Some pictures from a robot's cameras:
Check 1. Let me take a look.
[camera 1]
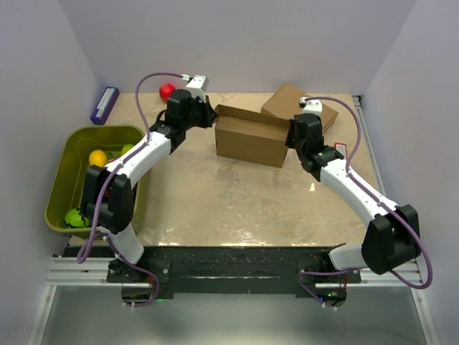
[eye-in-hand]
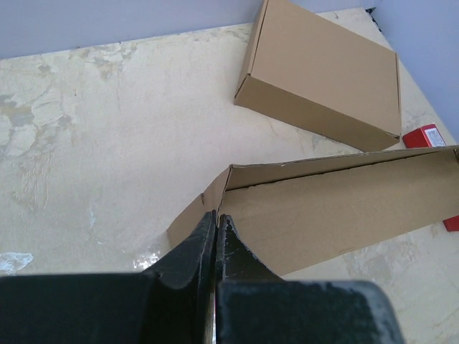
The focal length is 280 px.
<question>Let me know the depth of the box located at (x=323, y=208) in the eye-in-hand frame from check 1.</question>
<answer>The box located at (x=323, y=208) in the eye-in-hand frame from check 1 sits about 8.8 in away.</answer>
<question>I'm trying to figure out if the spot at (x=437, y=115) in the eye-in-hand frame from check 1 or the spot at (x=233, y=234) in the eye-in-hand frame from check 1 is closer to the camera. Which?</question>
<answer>That's the spot at (x=233, y=234) in the eye-in-hand frame from check 1.</answer>
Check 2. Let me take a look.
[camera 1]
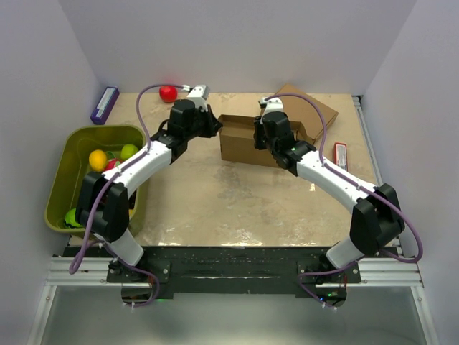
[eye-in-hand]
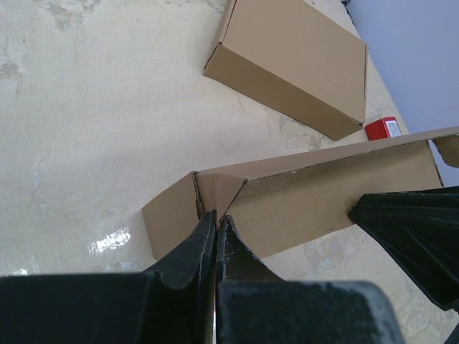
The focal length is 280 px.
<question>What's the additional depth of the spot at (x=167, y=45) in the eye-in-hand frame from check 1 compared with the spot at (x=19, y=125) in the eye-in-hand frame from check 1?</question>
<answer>About 4.1 in further away.</answer>
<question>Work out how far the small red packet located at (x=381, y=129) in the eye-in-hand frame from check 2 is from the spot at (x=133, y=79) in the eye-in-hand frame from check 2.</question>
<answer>It comes to 16.9 in.</answer>
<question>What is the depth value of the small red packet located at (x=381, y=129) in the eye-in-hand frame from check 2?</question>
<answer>20.0 in from the camera.</answer>
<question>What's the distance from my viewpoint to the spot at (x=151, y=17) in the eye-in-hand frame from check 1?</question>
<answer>It's roughly 15.7 in from the lens.</answer>
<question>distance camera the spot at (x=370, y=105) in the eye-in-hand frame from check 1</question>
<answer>Approximately 17.0 in.</answer>
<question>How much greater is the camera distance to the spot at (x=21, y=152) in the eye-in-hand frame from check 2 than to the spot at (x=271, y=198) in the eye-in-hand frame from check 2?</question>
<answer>I'd say 4.0 in.</answer>
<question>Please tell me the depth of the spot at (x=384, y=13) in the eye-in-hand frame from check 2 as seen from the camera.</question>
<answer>Around 25.0 in.</answer>
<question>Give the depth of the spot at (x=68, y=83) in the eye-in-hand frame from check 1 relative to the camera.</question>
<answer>The spot at (x=68, y=83) in the eye-in-hand frame from check 1 sits about 14.3 in away.</answer>
